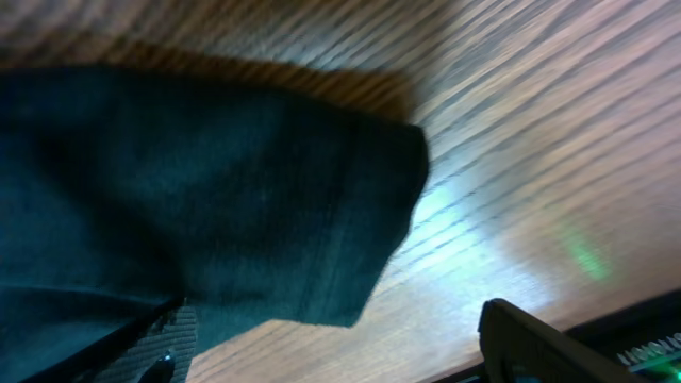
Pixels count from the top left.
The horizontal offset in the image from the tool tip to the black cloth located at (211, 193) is 3 centimeters left.
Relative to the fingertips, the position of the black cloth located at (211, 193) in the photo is higher.
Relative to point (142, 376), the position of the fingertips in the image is higher.
